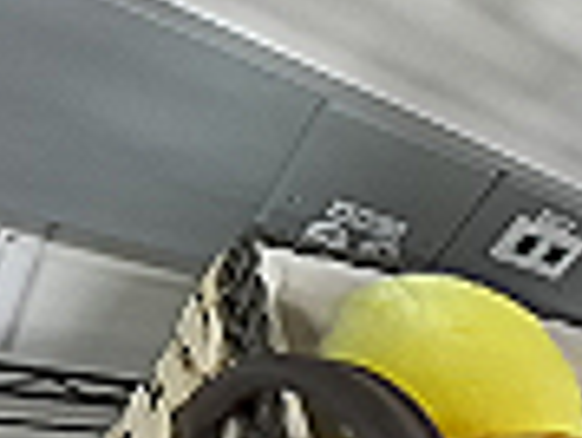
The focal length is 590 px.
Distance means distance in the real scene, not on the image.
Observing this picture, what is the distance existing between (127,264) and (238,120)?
14.8cm

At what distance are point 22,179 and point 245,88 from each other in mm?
119

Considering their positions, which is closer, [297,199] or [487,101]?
[297,199]

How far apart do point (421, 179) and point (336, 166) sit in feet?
0.18

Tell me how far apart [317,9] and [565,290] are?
0.28 meters

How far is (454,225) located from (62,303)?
0.27 meters

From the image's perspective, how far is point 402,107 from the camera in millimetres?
365

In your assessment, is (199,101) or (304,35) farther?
(304,35)

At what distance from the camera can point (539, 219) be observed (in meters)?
0.38

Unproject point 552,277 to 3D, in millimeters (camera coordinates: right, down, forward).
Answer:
(188, 42, 423)

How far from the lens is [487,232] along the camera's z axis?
1.251 ft

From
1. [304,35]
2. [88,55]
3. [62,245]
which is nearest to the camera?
[88,55]

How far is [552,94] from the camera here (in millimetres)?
390

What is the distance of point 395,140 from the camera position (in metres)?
0.33

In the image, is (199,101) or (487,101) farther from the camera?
(487,101)

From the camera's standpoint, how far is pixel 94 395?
1.300 feet

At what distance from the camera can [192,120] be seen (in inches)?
11.49

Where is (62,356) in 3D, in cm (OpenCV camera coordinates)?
(-16.7, 10.0, 42.2)

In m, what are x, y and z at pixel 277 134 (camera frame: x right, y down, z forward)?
(-0.007, -0.044, 0.307)

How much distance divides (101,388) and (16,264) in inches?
3.98

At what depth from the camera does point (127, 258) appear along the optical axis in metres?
0.39

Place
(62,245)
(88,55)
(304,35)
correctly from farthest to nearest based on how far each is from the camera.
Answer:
1. (62,245)
2. (304,35)
3. (88,55)

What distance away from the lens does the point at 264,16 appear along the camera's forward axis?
12.33 inches
